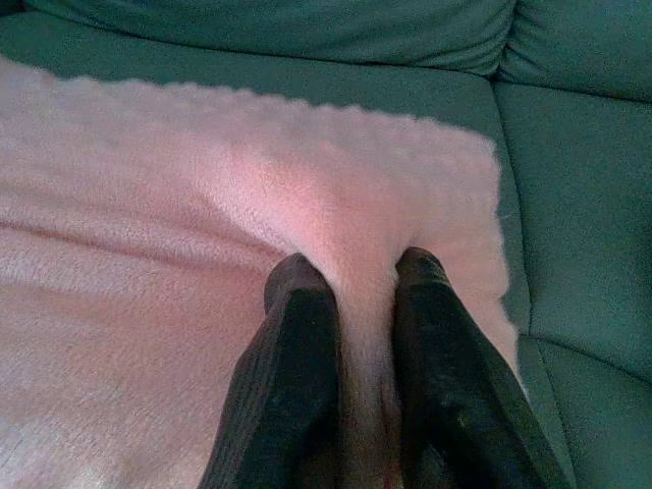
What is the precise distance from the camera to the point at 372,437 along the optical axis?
66 mm

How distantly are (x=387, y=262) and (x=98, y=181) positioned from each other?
0.09m

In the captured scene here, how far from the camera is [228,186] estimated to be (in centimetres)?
10.7

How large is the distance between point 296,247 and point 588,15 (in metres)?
0.41

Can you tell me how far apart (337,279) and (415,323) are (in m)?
0.02

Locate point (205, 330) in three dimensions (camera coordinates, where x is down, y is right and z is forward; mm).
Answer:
(21, -28, 94)

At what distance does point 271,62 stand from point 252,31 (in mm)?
32

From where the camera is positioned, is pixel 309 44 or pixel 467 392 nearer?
pixel 467 392

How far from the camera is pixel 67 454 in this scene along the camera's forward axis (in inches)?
2.93

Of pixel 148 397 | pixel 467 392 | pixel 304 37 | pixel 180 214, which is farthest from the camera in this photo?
pixel 304 37

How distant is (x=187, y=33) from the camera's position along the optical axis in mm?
358

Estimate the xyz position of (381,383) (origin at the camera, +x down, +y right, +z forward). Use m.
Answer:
(0.024, 0.009, 0.068)

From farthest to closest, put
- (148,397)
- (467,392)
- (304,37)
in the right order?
(304,37) > (148,397) > (467,392)

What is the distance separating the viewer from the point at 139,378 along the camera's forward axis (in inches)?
3.32

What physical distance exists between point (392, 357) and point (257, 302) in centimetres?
4.0

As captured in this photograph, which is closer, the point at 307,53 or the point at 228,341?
the point at 228,341

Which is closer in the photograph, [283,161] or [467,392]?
[467,392]

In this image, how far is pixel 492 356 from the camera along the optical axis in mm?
63

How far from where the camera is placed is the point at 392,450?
6.7cm

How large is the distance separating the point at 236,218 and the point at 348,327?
1.88 inches

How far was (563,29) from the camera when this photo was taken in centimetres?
36.5

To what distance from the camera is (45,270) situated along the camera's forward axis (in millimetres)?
104

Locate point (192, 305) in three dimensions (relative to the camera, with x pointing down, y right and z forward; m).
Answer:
(0.016, -0.032, 0.099)
